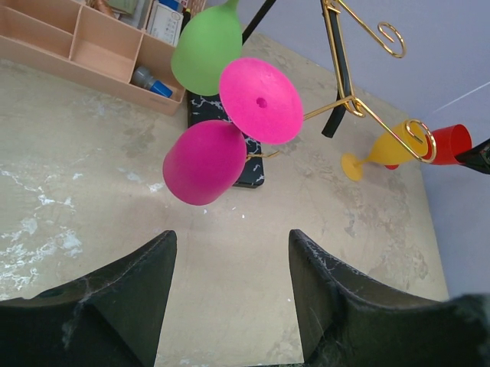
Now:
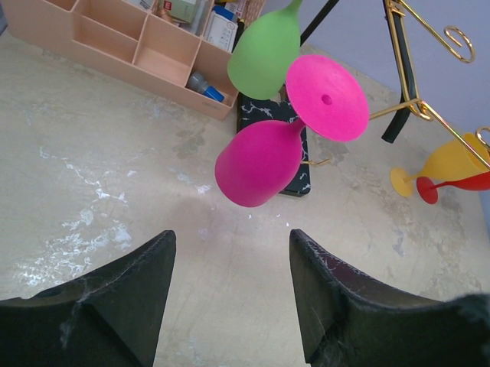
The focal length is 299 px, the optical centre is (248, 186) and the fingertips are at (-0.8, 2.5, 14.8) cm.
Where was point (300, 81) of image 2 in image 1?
[233, 86]
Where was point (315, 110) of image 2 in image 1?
[250, 114]
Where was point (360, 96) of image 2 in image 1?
[295, 97]
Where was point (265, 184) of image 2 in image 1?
[213, 182]
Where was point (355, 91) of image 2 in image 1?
[290, 93]
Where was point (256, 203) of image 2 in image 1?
[207, 201]
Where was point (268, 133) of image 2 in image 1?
[211, 134]
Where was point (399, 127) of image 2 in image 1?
[336, 123]
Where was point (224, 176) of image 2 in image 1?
[172, 177]
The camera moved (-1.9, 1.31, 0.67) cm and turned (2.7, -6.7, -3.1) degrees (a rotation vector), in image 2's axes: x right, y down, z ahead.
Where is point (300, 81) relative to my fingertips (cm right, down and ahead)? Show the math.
Match in image 1: (233, 86)
Lens distortion: small
Without the rotation = (233, 86) rotated by (-2.7, 6.7, 3.1) degrees = (273, 102)
Shift in x = 273 - 300 = -27 px
Pixels from centre = 273 - 248 = 25 px
Depth = (focal length * move right - pixels from centre * move ahead) / shift = (299 * (-1.9) - 25 * 0.67) / (-27) = (-568.1 - 16.75) / (-27) = -584.85 / (-27) = 21.7 cm
Right of the camera = (x - centre x) * depth / focal length = (300 - 248) * 21.7 / 299 = 3.8 cm
Down from the camera = (y - centre y) * depth / focal length = (81 - 186) * 21.7 / 299 = -7.6 cm
Offset = (right, down, depth) - fingertips = (3.8, -7.6, 21.7) - (-0.8, 2.5, 14.8) = (4.6, -10.1, 6.9) cm
Between the fingers? no
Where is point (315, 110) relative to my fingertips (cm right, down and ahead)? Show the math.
Match in image 1: (250, 114)
Lens distortion: small
Without the rotation = (250, 114) rotated by (-2.7, 6.7, 3.1) degrees = (288, 129)
Shift in x = 288 - 315 = -27 px
Pixels from centre = 288 - 248 = 40 px
Depth = (focal length * move right - pixels from centre * move ahead) / shift = (299 * (-1.9) - 40 * 0.67) / (-27) = (-568.1 - 26.8) / (-27) = -594.9 / (-27) = 22.0 cm
Right of the camera = (x - centre x) * depth / focal length = (315 - 248) * 22.0 / 299 = 4.9 cm
Down from the camera = (y - centre y) * depth / focal length = (110 - 186) * 22.0 / 299 = -5.6 cm
Offset = (right, down, depth) - fingertips = (4.9, -5.6, 22.0) - (-0.8, 2.5, 14.8) = (5.7, -8.1, 7.2) cm
Between the fingers? no
